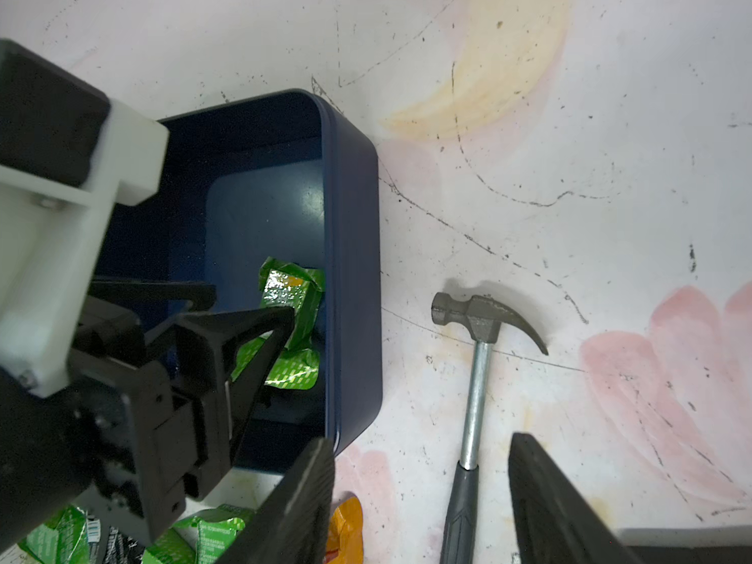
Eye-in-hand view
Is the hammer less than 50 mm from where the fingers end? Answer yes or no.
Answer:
No.
